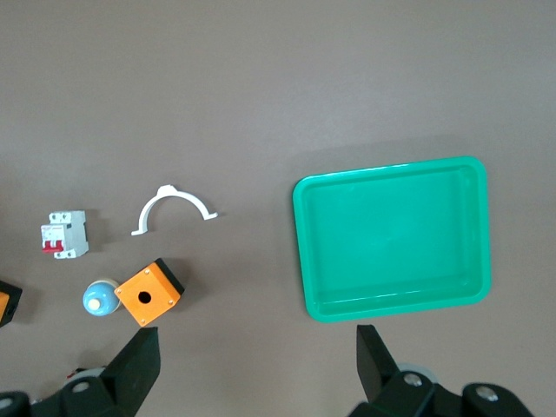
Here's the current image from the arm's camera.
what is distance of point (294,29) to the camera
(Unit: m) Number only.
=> 0.557
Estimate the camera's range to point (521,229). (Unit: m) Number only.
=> 0.604
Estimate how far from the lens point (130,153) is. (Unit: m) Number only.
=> 0.581
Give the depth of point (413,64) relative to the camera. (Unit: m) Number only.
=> 0.567
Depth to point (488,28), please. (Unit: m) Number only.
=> 0.560
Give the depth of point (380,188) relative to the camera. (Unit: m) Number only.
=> 0.592
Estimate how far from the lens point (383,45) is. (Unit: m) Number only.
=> 0.562
